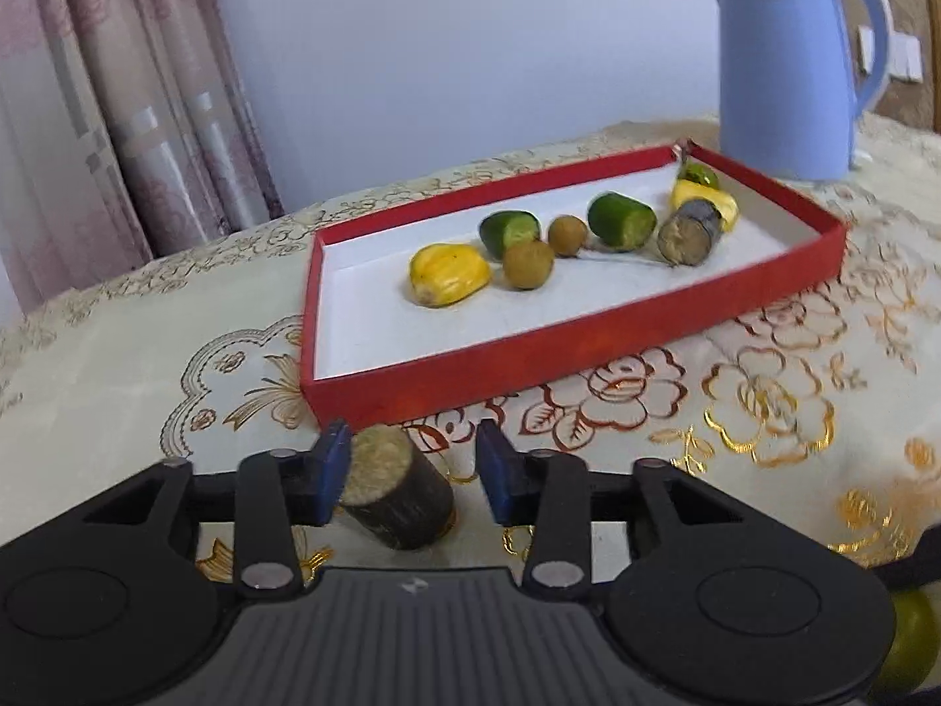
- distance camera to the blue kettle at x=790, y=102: 12.4 inches
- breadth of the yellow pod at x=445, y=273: 1.8 inches
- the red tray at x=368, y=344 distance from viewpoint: 10.8 inches
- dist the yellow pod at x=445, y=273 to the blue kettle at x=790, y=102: 14.0 inches
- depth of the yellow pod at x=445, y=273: 11.0 inches
